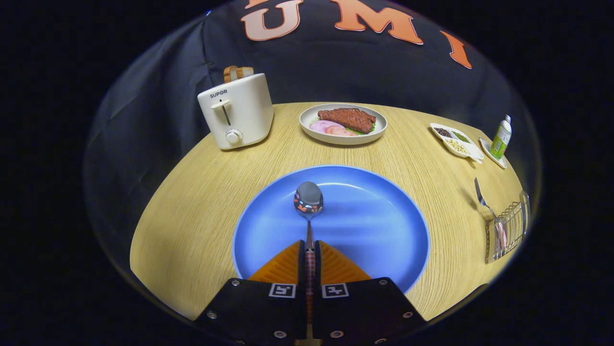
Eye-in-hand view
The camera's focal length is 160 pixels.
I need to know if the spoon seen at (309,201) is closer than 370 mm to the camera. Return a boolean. True
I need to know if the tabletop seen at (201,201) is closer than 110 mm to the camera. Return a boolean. False
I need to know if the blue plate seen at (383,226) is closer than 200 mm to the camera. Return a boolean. True
